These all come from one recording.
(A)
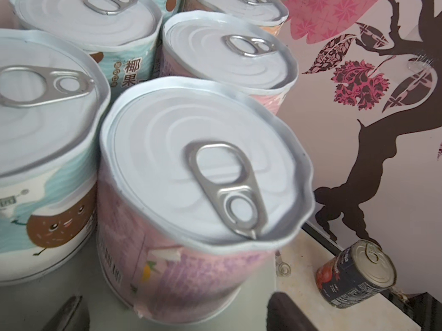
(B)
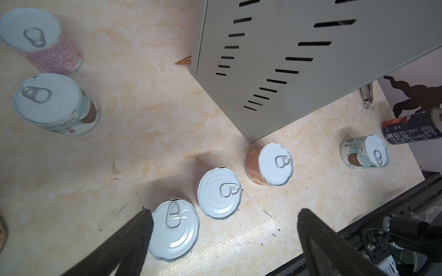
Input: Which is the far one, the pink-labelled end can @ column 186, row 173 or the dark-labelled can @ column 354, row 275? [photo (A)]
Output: dark-labelled can
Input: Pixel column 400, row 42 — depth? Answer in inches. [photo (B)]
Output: 4.1
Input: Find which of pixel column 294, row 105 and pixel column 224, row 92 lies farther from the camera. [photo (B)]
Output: pixel column 224, row 92
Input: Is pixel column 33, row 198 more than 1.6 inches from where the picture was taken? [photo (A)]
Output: yes
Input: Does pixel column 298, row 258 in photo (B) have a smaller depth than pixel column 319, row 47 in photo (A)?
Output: yes
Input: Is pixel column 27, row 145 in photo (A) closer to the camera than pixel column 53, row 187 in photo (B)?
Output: yes
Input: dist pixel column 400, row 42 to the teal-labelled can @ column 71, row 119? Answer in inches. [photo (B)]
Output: 14.5
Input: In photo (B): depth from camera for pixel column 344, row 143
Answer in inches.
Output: 16.4
